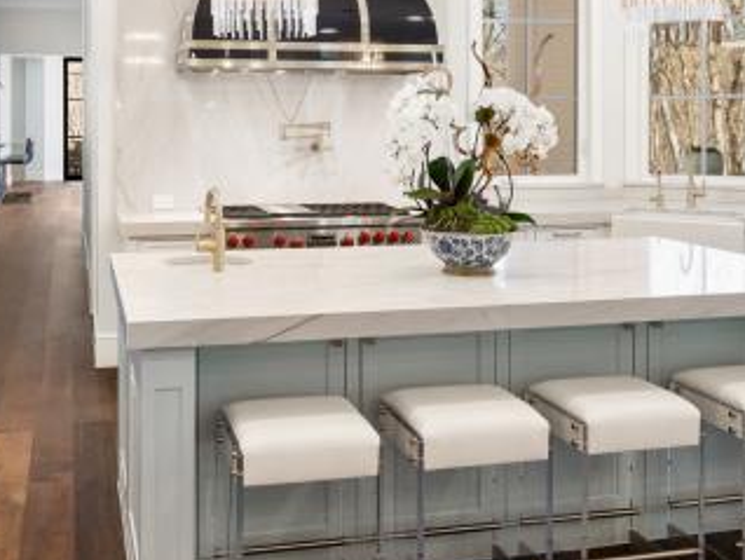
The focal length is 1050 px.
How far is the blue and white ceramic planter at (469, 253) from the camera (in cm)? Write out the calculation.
Edges: (424, 240), (512, 244)
Actual span ≈ 26.7 cm
Span in the image = √((512 - 424)² + (244 - 240)²) = 88 px
Depth = focal length × actual span / span in the image = 1050 × 26.7 / 88 = 318.6 cm
